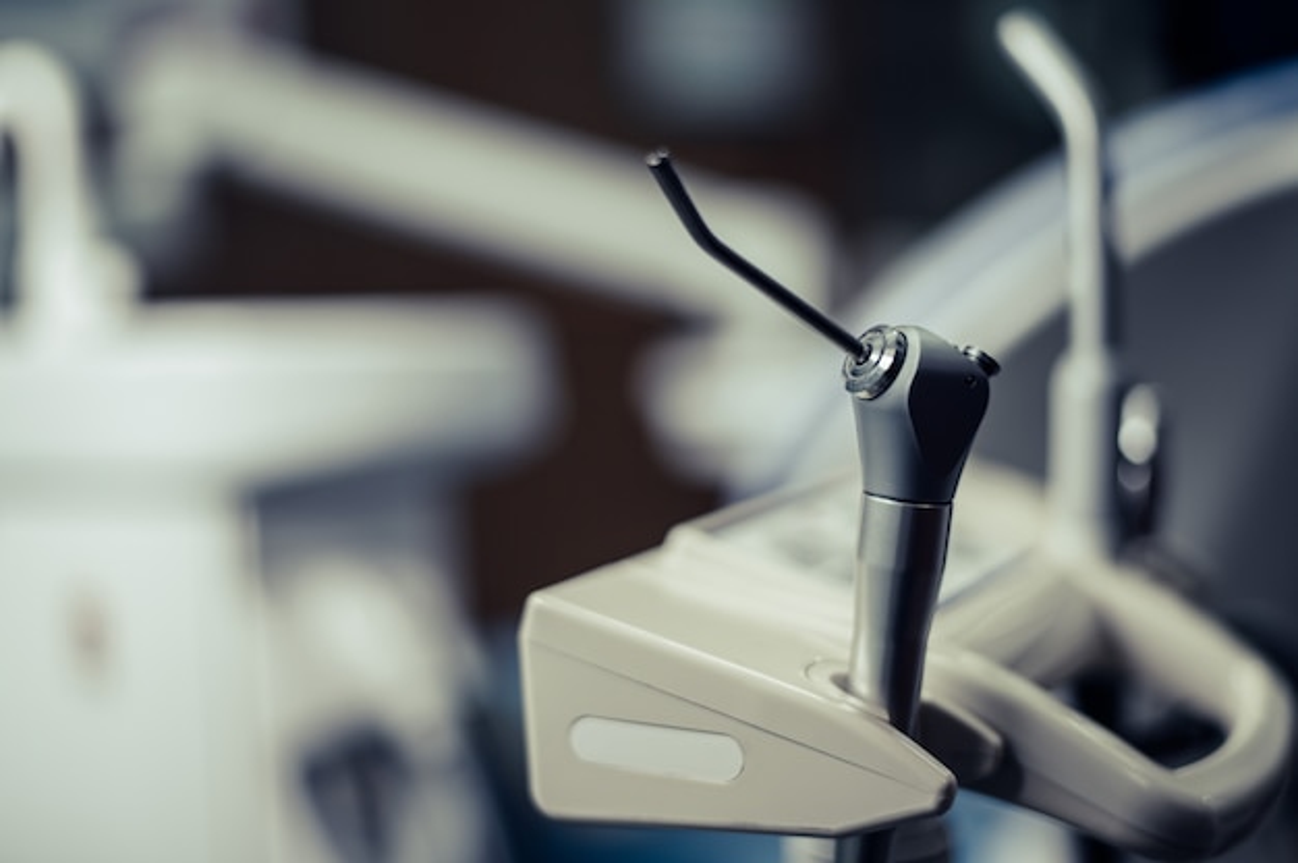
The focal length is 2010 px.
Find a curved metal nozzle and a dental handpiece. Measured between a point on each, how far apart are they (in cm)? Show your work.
Curved metal nozzle: pixel (739, 262), depth ≈ 44.1 cm
Dental handpiece: pixel (892, 465), depth ≈ 45.5 cm
Gap across the image ≈ 5.7 cm
Depth gap = 45.5 - 44.1 = 1.4 cm
Distance = sqrt(gap across the image^2 + depth gap^2) = sqrt(5.7^2 + 1.4^2) = 5.9 cm
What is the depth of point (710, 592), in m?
0.524
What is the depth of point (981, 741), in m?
0.498
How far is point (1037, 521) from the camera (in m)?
0.656
